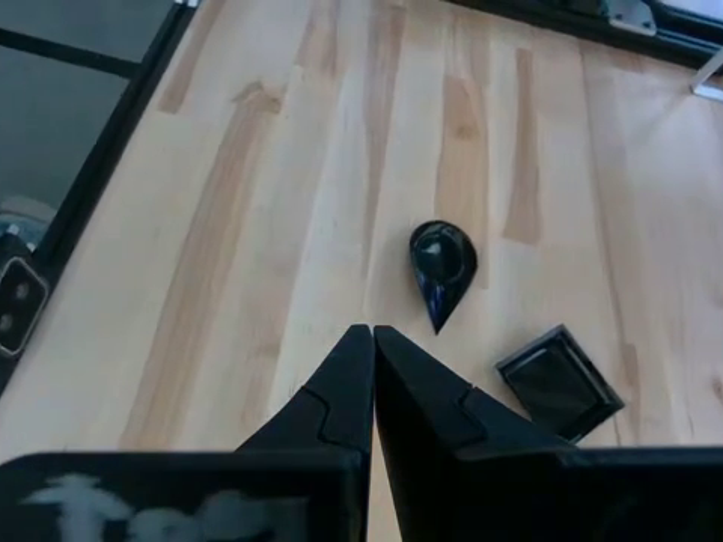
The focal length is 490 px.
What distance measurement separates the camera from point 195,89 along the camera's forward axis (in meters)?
0.380

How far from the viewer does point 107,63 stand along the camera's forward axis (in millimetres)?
1423

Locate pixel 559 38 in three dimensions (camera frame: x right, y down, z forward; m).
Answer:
(0.206, -0.243, 0.517)

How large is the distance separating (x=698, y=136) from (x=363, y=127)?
1.102 ft

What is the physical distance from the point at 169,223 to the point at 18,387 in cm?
12.9

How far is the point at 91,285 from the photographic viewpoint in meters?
0.290

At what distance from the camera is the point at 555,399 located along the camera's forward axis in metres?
0.312

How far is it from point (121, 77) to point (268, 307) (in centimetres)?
141.4

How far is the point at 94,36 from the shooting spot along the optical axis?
4.794 feet

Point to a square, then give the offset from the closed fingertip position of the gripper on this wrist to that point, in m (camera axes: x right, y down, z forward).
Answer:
(561, 381), offset (0.122, 0.053, 0.208)

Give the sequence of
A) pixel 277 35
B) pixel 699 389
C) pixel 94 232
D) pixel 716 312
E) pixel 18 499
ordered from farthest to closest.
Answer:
pixel 277 35, pixel 716 312, pixel 699 389, pixel 94 232, pixel 18 499

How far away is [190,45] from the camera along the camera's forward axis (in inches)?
15.77

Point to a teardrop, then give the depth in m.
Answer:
[442, 271], 0.332 m

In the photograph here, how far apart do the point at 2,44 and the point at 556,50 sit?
1595 millimetres

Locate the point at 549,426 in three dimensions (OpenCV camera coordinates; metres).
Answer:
(0.113, 0.094, 0.302)

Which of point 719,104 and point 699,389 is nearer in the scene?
point 699,389

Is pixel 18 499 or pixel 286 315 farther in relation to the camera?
pixel 286 315

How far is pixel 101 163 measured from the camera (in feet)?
1.081

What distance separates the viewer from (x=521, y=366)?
31.6 cm
